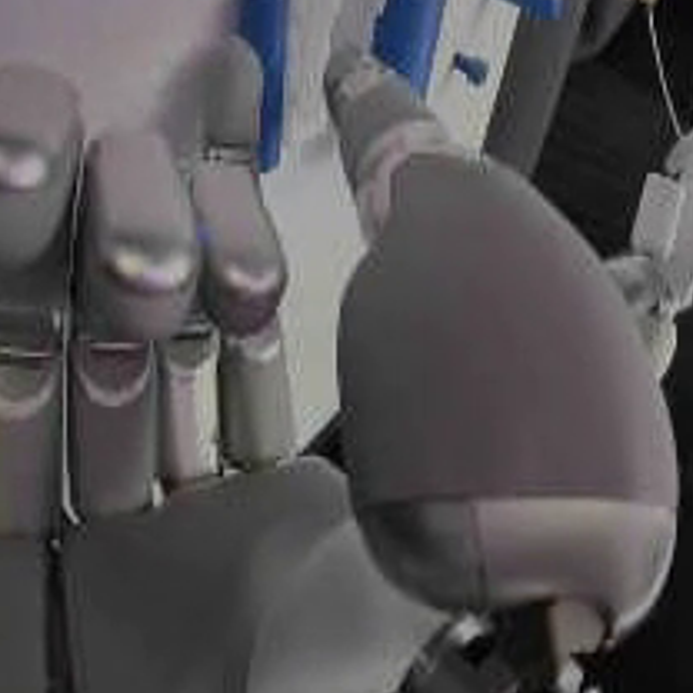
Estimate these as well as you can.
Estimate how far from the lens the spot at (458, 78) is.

25 centimetres

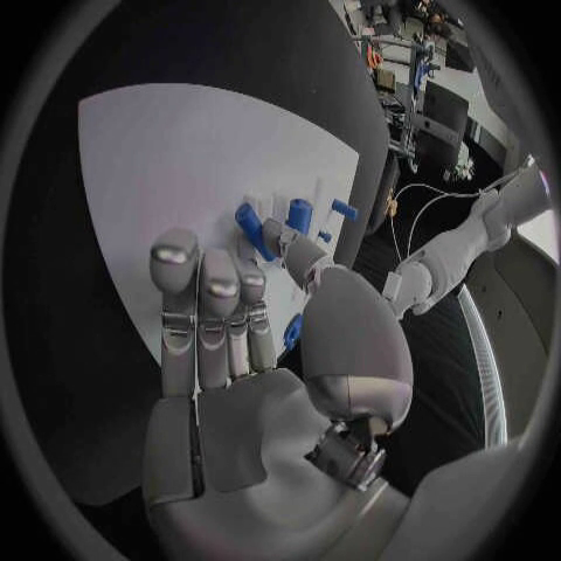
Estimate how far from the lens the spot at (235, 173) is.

11 centimetres

